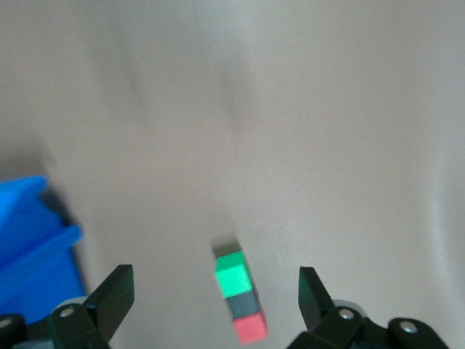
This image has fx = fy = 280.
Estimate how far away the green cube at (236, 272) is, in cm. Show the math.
True span ≈ 3.8 cm
Opposite edges: (216, 279), (248, 269)
Span in the image = √((248 − 216)² + (279 − 269)²) = 34 px
Distance from the camera = focal length × true span / span in the image = 280 × 3.8 / 34 = 31.3 cm
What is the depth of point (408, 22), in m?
0.291
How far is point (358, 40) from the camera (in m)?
0.294
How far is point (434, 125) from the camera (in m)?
0.314
